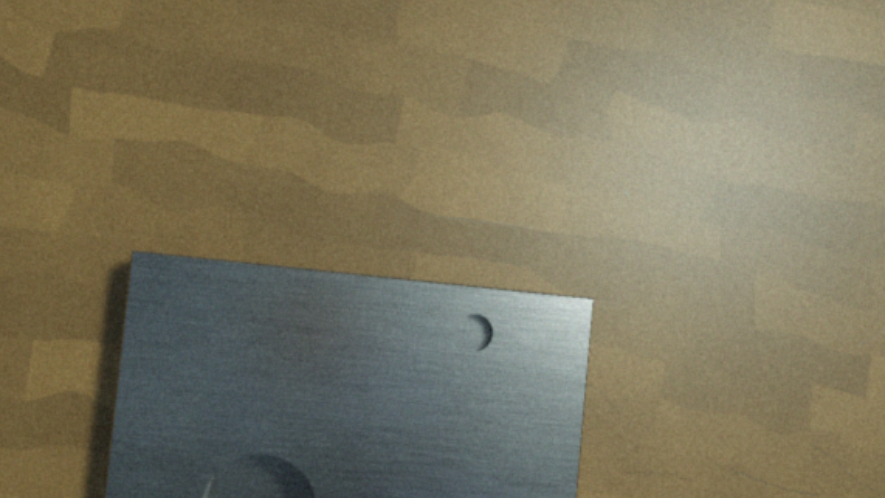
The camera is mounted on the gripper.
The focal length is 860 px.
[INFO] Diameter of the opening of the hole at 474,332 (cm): 0.9
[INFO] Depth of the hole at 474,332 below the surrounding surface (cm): 0.3
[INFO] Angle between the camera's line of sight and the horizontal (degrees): 80
